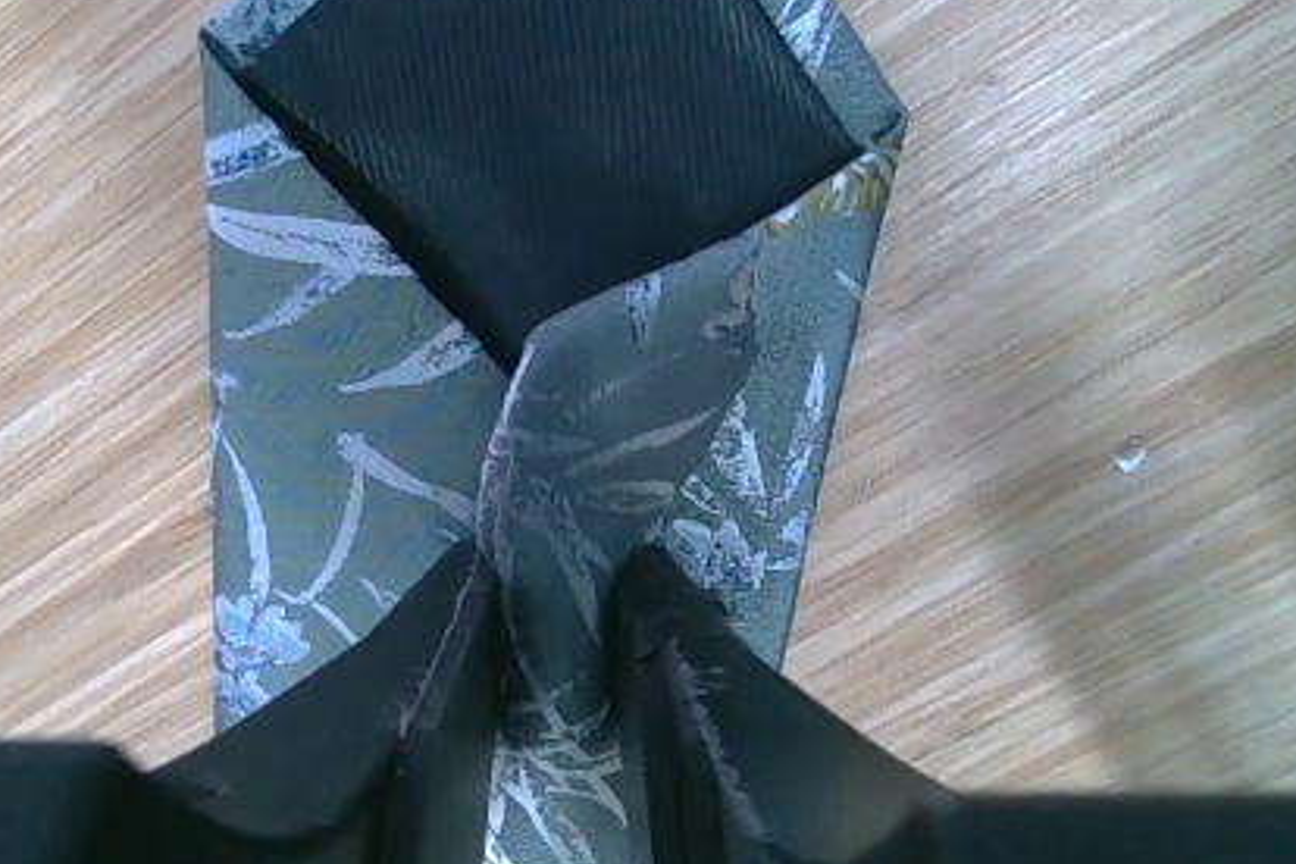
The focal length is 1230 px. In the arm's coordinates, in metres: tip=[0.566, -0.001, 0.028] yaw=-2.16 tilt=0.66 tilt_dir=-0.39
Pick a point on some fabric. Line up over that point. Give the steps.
Fabric: pixel (555, 133)
Spot straight below the gripper: (554, 575)
Error right in the picture ≈ -0.001 m
Error up in the picture ≈ 0.051 m
Picture right, in the arm's axes = (cos(yaw), sin(yaw)) = (cos(-2.16), sin(-2.16)) = (-0.556, -0.831)
Picture up, in the arm's axes = (-sin(yaw), cos(yaw)) = (0.831, -0.556)
Move = error right × picture right + error up × picture up = -0.001 × (-0.556, -0.831) + 0.051 × (0.831, -0.556) = (0.043, -0.028) m
New position = tip + move = (0.566, -0.001) + (0.043, -0.028) = (0.609, -0.029) m
Distance to move = √(0.043² + (-0.028)²) = 0.051 m
Lined up to begin with (within 0.02 m)? 0.051 ≥ 0.02, so no
